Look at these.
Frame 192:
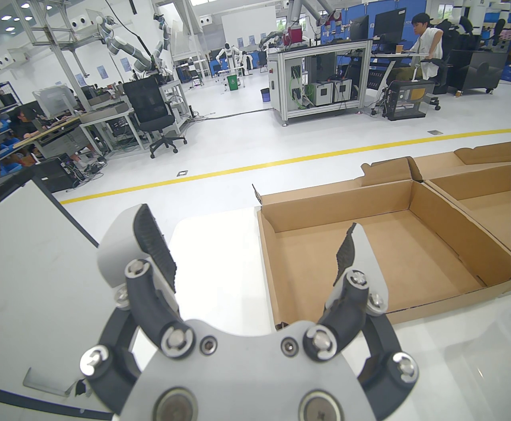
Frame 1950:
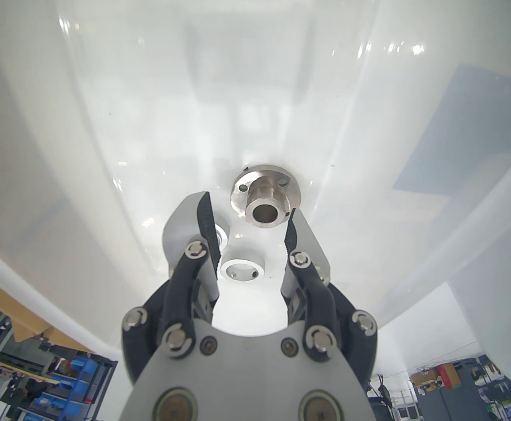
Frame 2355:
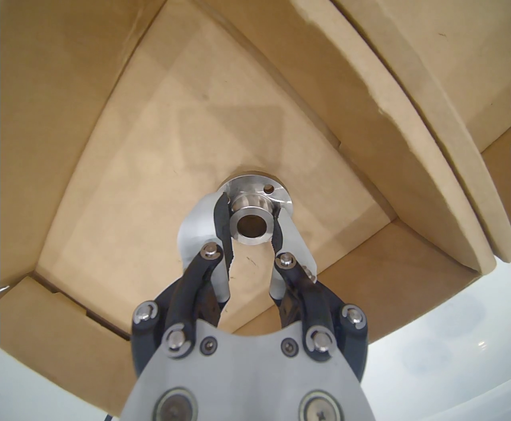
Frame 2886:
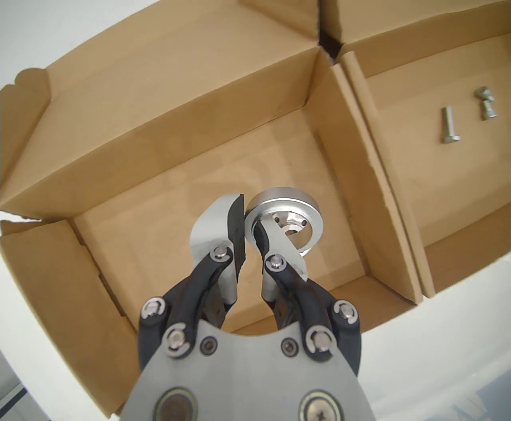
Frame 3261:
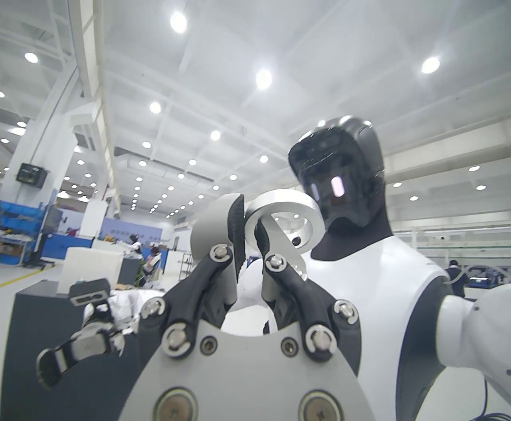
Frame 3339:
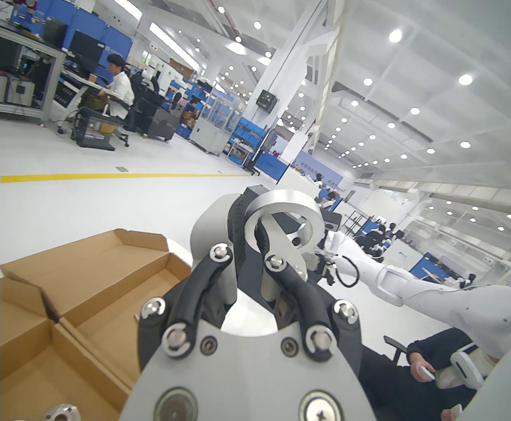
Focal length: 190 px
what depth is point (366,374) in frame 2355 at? About 22 cm
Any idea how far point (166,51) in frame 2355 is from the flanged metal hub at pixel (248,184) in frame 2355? About 9 cm
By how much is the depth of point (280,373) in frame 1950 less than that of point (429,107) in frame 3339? 501 cm
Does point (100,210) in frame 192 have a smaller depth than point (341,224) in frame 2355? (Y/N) N
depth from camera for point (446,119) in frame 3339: About 497 cm
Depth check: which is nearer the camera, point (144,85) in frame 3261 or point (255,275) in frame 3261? Point (255,275) in frame 3261
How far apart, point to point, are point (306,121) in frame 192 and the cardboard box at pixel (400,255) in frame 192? About 311 cm
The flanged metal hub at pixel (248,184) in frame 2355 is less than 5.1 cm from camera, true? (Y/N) N
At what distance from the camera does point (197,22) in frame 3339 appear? About 609 cm
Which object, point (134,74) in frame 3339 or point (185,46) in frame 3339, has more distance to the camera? Point (185,46) in frame 3339
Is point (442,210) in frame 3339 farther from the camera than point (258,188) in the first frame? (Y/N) Y
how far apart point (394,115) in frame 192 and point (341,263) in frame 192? About 346 cm
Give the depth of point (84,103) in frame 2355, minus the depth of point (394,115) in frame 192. -245 cm
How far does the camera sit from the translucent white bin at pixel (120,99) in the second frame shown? About 12 cm
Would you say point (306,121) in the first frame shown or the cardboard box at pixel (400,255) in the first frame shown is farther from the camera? Point (306,121) in the first frame shown
